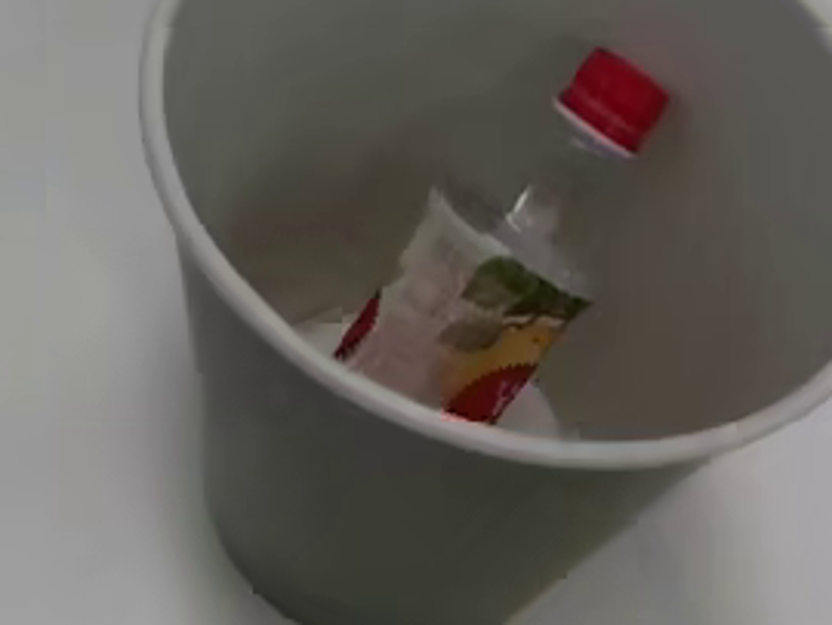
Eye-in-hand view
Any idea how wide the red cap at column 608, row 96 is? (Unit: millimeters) 30 millimeters
